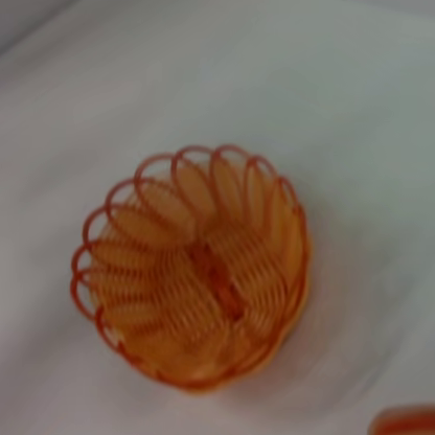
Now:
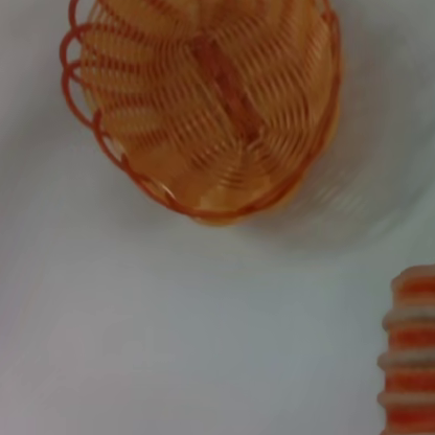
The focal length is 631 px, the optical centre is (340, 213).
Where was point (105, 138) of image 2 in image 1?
[105, 329]
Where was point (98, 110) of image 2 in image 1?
[101, 306]
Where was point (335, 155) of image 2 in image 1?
[314, 327]
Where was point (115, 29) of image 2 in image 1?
[122, 243]
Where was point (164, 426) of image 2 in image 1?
out of view
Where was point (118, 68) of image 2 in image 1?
[123, 273]
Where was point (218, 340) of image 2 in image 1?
out of view
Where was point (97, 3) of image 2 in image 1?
[108, 223]
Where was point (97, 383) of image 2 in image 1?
out of view
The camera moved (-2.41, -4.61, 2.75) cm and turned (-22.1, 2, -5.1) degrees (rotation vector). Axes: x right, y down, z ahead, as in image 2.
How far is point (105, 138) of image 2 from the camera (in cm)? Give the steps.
Match in image 1: (105, 329)
Lens distortion: small
Without the rotation = (105, 329) rotated by (22.1, -2, 5.1) degrees = (78, 60)
Parallax in y = 60 - 138 = -78 px
Pixels from centre = 60 - 213 = -153 px
Depth = (focal length · move down - pixels from centre · move ahead) / parallax = (631 · (-4.61) - (-153) · 2.75) / (-78) = (-2908.91 - (-420.75)) / (-78) = -2488.16 / (-78) = 31.9 cm
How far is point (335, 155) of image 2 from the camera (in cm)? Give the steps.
Match in image 1: (314, 327)
Lens distortion: small
Without the rotation = (314, 327) rotated by (22.1, -2, 5.1) degrees = (292, 77)
Parallax in y = 77 - 155 = -78 px
Pixels from centre = 77 - 213 = -136 px
Depth = (focal length · move down - pixels from centre · move ahead) / parallax = (631 · (-4.61) - (-136) · 2.75) / (-78) = (-2908.91 - (-374)) / (-78) = -2534.91 / (-78) = 32.5 cm
